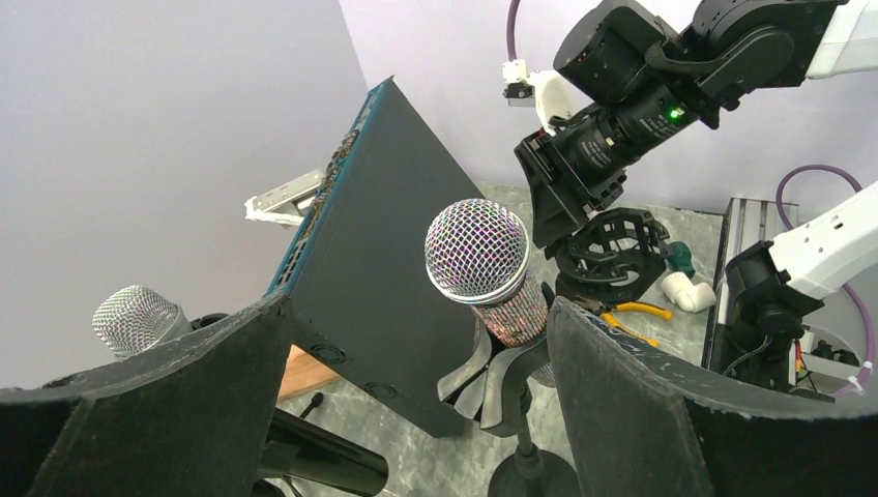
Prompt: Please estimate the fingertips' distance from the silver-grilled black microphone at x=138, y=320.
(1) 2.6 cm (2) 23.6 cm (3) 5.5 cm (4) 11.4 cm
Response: 2

